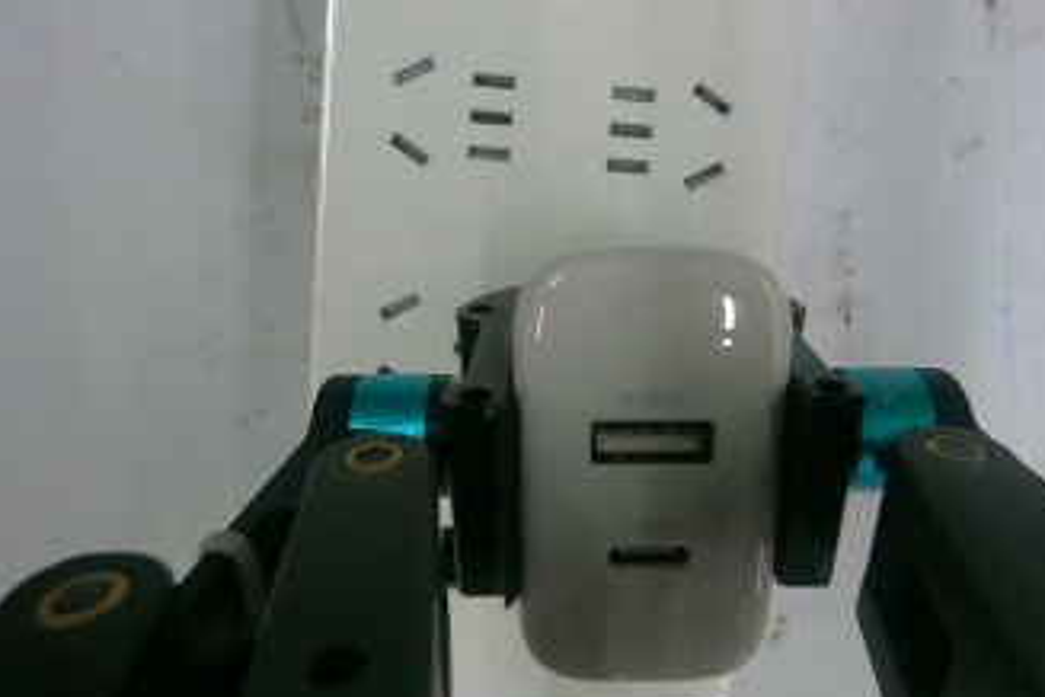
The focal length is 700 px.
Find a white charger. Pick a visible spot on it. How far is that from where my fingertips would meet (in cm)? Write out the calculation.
Where the fingertips would meet: pixel (622, 423), depth ≈ 11.2 cm
White charger: pixel (653, 465), depth ≈ 9.1 cm
Forward = object depth − fingertip depth = 9.1 − 11.2 = -2.1 cm
Right of the fingertips ≈ 0.2 cm
Down from the fingertips ≈ 0.4 cm
Distance = √(forward² + right² + down²) = √((-2.1)² + 0.2² + 0.4²) = 2.1 cm
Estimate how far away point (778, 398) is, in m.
0.089
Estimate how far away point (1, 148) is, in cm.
15.2
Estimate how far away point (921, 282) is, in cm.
15.9
